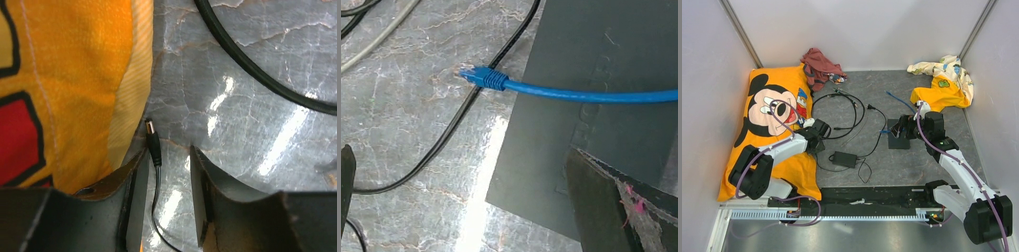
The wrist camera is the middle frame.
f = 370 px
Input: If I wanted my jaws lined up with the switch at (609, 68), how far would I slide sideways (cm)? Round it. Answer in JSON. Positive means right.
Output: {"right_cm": 9}
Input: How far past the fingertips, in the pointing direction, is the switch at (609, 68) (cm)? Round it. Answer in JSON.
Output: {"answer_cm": 9}
